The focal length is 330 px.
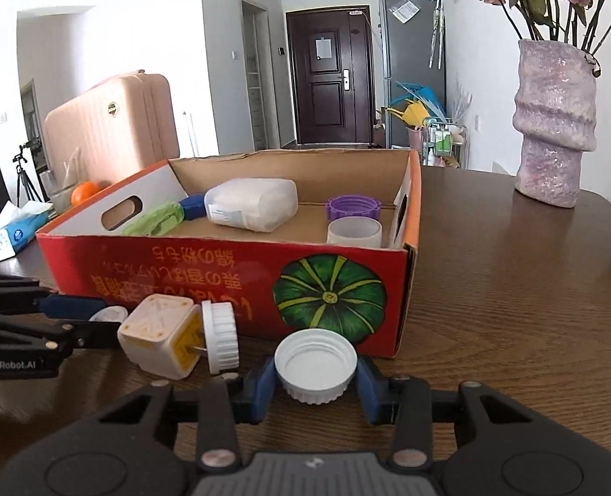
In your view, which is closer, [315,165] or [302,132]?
[315,165]

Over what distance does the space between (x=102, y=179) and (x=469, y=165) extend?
1.81 meters

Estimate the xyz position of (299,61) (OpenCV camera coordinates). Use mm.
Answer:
(-108, -2711, 4161)

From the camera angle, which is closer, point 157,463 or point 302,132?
point 157,463

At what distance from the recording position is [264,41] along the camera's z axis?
11.494ft

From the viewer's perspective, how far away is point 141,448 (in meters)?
0.05

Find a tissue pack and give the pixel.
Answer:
[9, 237]

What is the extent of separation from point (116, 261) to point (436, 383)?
0.22 m

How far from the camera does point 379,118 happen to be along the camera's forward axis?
413.3 centimetres

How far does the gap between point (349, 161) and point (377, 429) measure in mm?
279

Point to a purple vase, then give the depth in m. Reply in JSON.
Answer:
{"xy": [553, 133], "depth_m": 0.320}

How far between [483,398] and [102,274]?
251 millimetres

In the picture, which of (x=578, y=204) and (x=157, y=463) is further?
(x=578, y=204)

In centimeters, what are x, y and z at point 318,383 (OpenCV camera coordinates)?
(0.5, 5.4, 12.2)

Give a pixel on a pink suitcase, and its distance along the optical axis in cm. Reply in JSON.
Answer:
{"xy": [114, 128], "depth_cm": 51.0}

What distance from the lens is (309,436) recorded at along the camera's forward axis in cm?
13.3

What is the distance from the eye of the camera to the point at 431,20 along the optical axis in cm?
216.5

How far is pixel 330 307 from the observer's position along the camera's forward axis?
0.16 metres

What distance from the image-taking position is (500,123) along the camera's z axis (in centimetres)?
114.7

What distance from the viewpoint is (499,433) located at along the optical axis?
53mm

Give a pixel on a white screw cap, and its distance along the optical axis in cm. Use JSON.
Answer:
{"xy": [315, 362], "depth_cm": 13.2}
